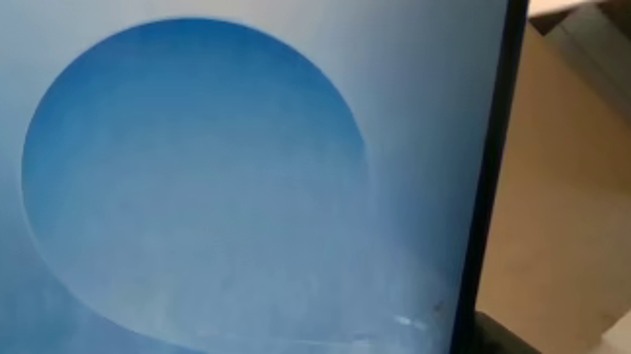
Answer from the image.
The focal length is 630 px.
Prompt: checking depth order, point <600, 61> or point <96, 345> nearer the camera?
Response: Point <96, 345>.

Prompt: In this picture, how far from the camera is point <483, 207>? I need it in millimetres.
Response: 85 mm.

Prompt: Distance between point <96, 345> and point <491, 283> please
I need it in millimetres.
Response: 965 mm.

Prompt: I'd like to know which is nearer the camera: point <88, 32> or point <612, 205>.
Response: Point <88, 32>.

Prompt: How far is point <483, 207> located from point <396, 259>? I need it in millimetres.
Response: 13 mm.

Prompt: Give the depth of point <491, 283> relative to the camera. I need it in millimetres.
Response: 999 mm.

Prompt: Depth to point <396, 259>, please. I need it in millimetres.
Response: 86 mm.

